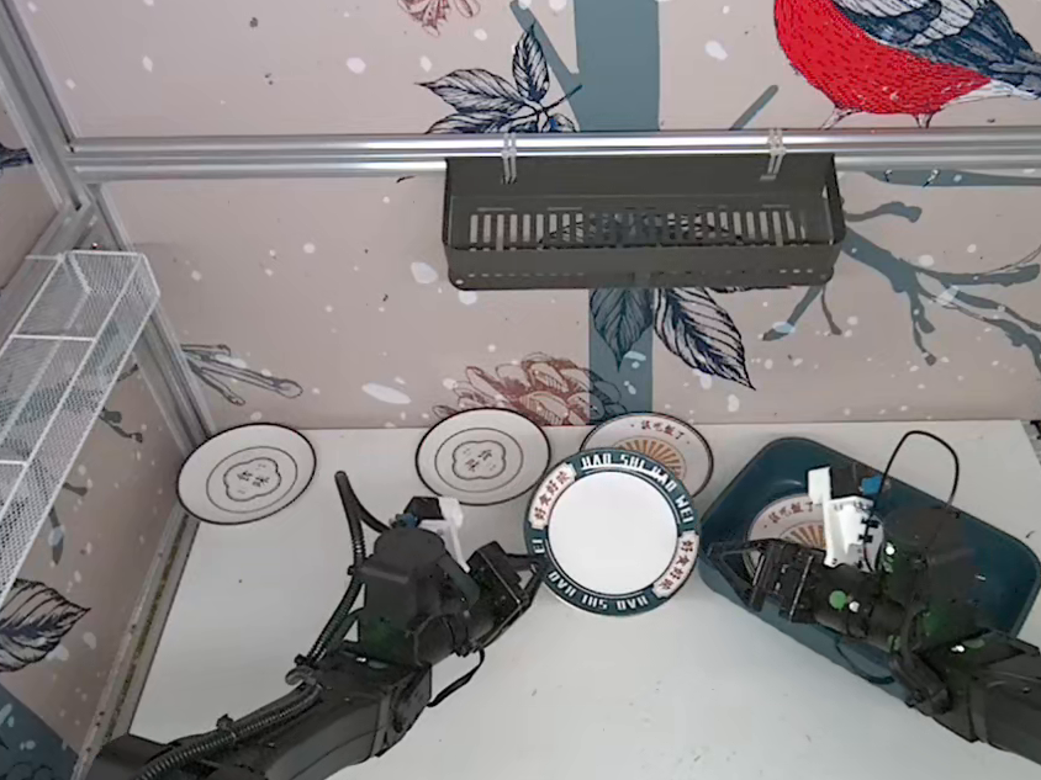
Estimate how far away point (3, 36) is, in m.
0.835
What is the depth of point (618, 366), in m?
1.200
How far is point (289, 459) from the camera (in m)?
1.200
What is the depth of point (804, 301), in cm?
112.7
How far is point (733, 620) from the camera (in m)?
1.033
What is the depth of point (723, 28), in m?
0.882
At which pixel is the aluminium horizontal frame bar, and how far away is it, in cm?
(88, 147), 93.8 cm
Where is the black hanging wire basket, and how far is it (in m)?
(772, 221), 0.952 m
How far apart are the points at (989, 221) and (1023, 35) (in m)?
0.208
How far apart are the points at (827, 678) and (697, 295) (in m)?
0.492
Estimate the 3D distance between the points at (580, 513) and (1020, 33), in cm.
64.2
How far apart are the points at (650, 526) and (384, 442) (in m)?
0.466
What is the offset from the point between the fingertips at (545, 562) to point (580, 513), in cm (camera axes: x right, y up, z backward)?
3.4, 4.9, -2.8
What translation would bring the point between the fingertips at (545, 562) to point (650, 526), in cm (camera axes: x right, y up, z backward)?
10.6, 3.5, -2.8
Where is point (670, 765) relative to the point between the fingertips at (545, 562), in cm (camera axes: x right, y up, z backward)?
12.7, -21.3, -3.7
